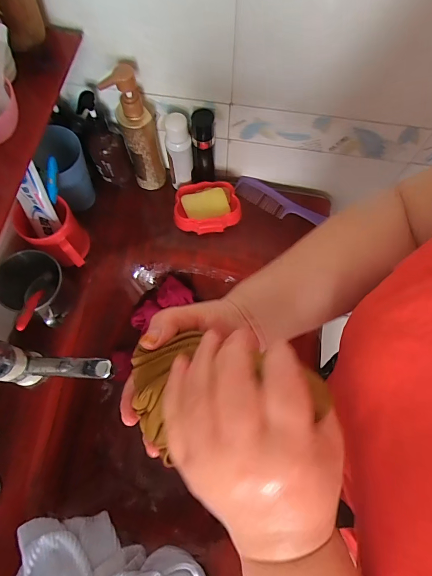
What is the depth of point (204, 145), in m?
0.573
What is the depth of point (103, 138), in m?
0.542
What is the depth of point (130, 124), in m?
0.523
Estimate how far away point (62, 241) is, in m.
0.512
